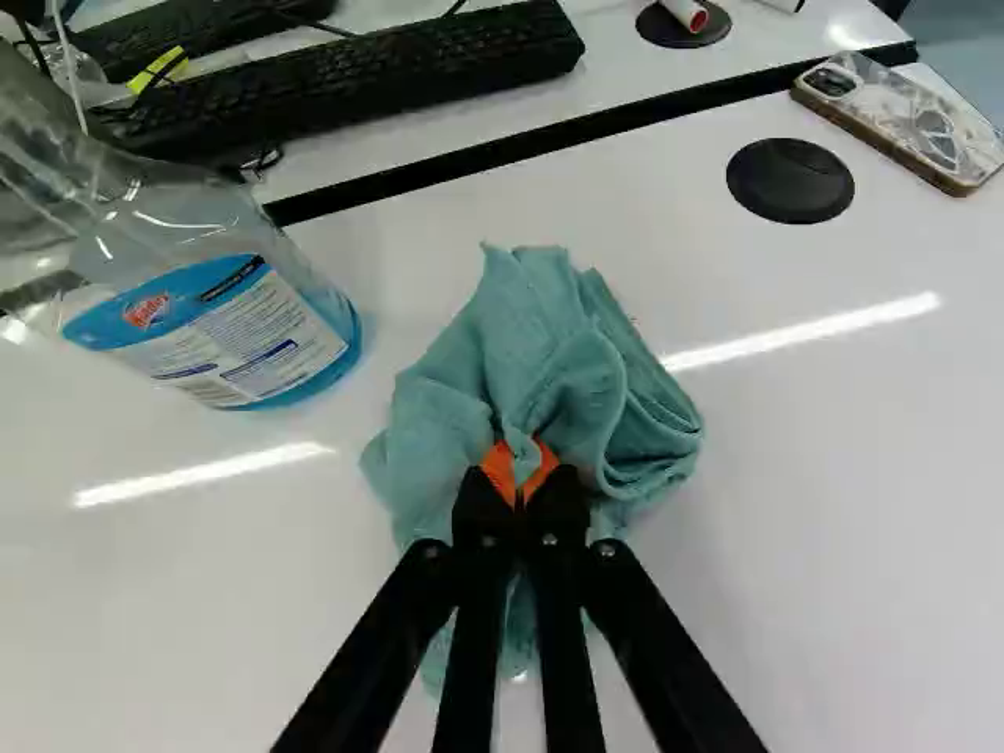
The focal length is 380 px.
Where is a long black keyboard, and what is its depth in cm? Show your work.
Position in the image: (345, 87)
Endpoints: (121, 134), (575, 28)
Size in the image = √((575 - 121)² + (134 - 28)²) = 466 px
Actual size ≈ 43.6 cm
Depth = focal length × actual size / size in the image = 380 × 43.6 / 466 = 35.6 cm
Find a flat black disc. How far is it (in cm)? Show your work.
Position in the image: (788, 181)
Endpoints: (727, 181), (854, 181)
Size in the image = 854 - 727 = 127 px
Actual size ≈ 9.1 cm
Depth = focal length × actual size / size in the image = 380 × 9.1 / 127 = 27.2 cm
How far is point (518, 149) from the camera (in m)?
0.333
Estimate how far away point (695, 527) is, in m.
0.201
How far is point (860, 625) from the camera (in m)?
0.176
